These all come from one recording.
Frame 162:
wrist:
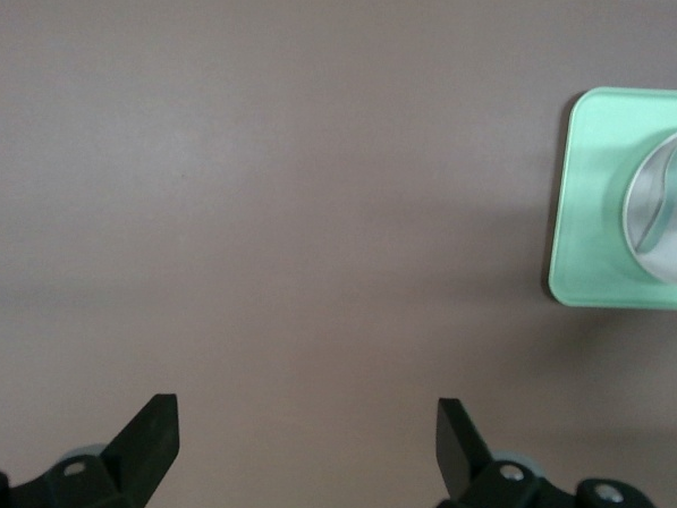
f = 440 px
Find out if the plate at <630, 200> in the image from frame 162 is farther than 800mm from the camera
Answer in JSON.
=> {"result": false}
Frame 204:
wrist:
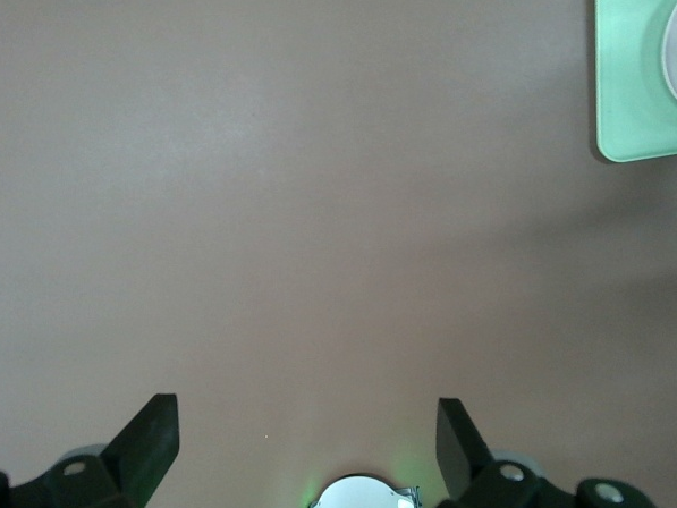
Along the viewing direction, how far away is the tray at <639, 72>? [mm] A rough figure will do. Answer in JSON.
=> {"result_mm": 580}
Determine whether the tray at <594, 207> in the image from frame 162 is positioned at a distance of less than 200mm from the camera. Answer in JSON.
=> {"result": false}
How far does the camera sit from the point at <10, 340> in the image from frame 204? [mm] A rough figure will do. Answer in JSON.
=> {"result_mm": 702}
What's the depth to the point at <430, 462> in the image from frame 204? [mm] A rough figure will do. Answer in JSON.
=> {"result_mm": 733}
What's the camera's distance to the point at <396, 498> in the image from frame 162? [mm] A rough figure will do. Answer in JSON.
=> {"result_mm": 613}
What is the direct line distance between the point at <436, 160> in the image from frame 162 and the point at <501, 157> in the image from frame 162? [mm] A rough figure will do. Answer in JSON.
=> {"result_mm": 81}
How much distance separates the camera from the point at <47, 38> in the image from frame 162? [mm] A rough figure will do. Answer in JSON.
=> {"result_mm": 501}
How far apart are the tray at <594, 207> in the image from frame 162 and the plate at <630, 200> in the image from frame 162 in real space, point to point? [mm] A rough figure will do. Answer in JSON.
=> {"result_mm": 39}
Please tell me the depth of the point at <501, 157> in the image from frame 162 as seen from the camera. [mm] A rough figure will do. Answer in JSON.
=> {"result_mm": 538}
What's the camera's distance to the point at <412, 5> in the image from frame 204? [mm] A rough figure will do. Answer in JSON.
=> {"result_mm": 573}
